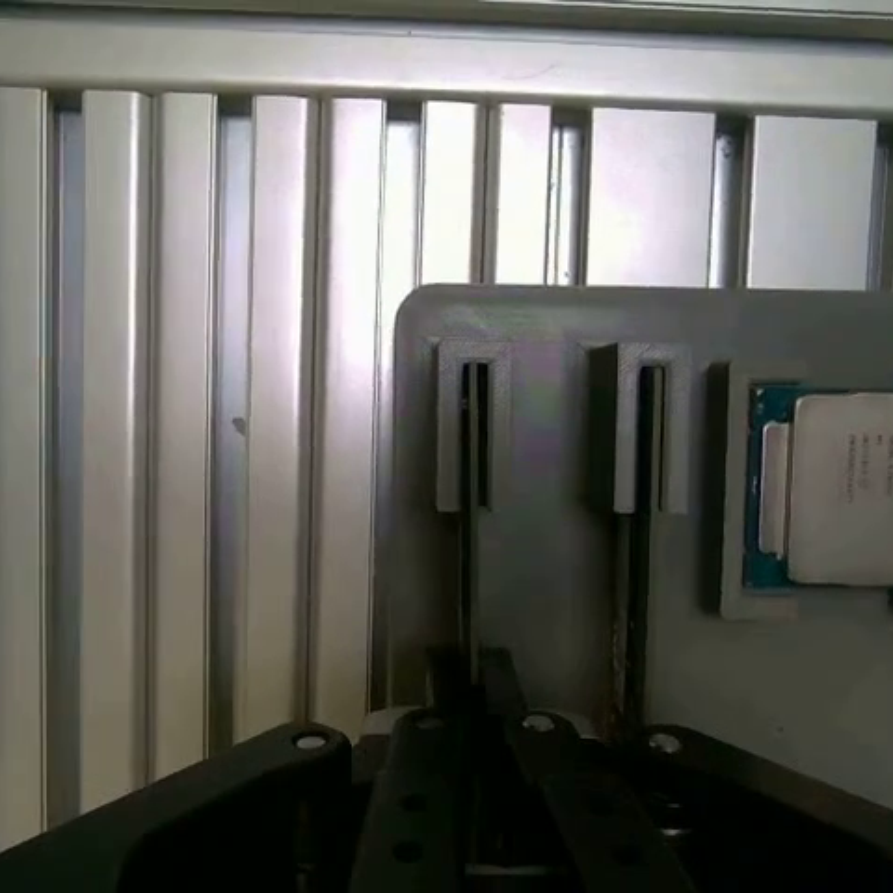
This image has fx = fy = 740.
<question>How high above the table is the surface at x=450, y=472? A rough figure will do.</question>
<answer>Its height is 3 cm.</answer>
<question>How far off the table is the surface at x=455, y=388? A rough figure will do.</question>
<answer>It's 3 cm up.</answer>
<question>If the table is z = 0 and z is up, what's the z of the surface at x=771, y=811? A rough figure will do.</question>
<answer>It's 9 cm up.</answer>
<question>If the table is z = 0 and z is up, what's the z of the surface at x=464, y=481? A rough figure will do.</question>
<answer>It's 3 cm up.</answer>
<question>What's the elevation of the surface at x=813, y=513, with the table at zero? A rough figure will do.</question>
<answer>Its height is 2 cm.</answer>
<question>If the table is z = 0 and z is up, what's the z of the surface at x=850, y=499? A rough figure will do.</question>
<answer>It's 2 cm up.</answer>
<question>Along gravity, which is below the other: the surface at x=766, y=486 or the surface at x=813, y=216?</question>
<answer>It's the surface at x=813, y=216.</answer>
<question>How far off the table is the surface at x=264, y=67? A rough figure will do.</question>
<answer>Its height is 0 cm.</answer>
